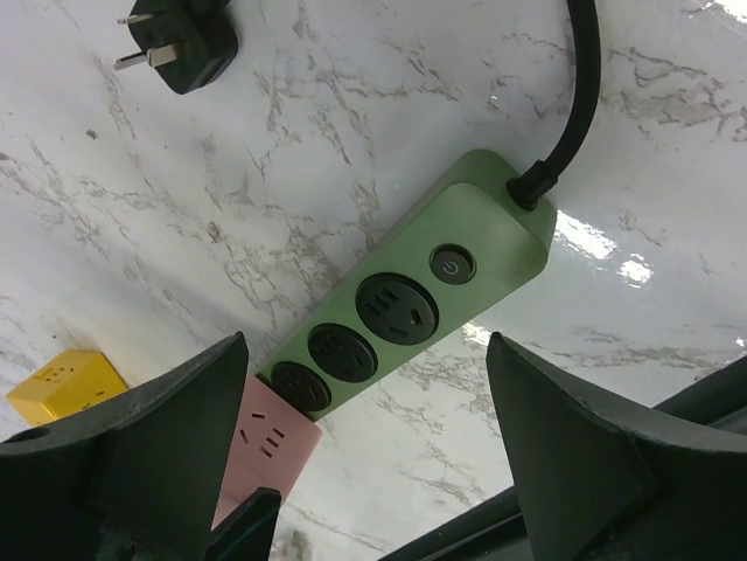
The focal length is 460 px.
### To put the metal prong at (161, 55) dead centre, is aiming the camera a bit more to the right the correct fix?
No.

### In a NumPy image array indexed as img[row, col] with row 0 at the top, is the row index of the green socket strip larger than that of the metal prong?
Yes.

### To avoid crossing, the arm entering from the image's right edge should take which object, the green socket strip or the metal prong?
The green socket strip.

